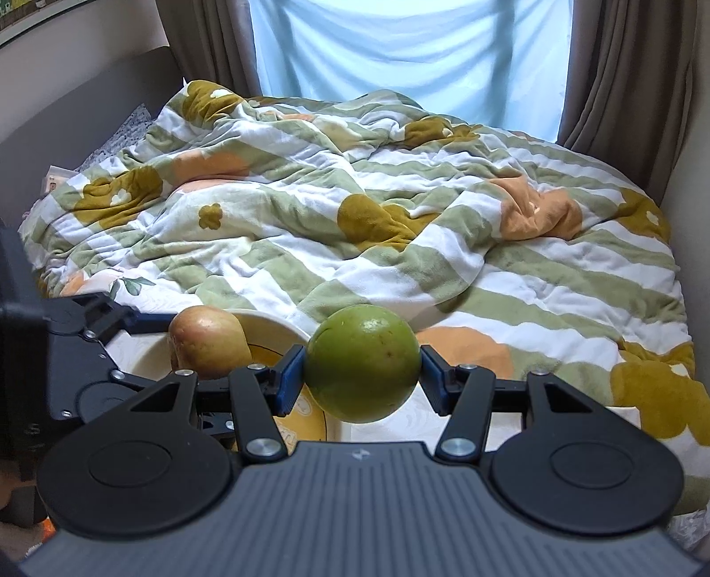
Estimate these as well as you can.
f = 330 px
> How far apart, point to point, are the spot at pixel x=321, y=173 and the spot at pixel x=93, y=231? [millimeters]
677
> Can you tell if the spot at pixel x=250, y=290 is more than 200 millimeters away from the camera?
Yes
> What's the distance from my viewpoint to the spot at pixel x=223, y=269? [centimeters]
59.4
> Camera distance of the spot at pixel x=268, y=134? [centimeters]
77.0
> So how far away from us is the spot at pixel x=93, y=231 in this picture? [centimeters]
71.1
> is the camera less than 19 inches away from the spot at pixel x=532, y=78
No
